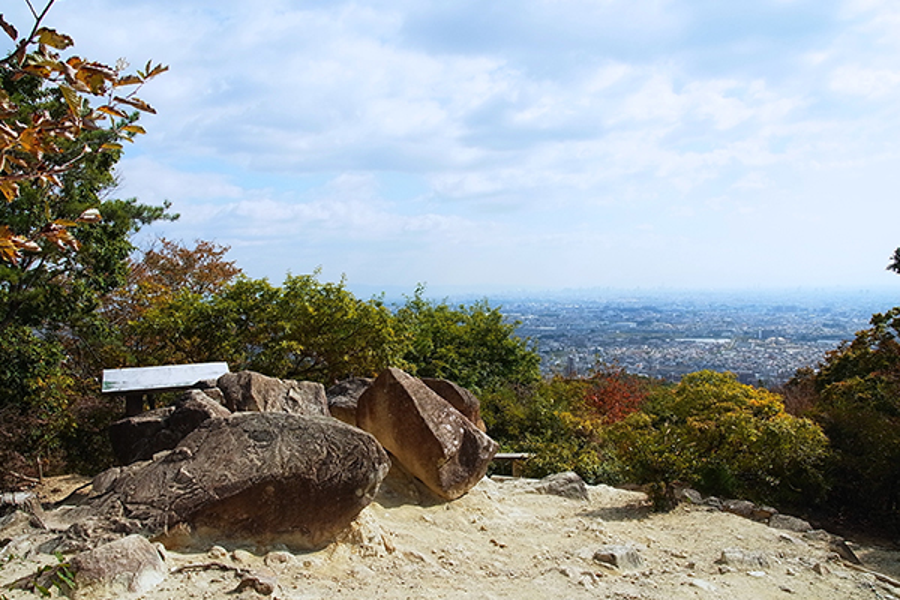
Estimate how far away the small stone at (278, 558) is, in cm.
598.0
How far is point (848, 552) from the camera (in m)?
8.469
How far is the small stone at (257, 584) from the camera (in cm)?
522.7
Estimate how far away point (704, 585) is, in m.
6.820
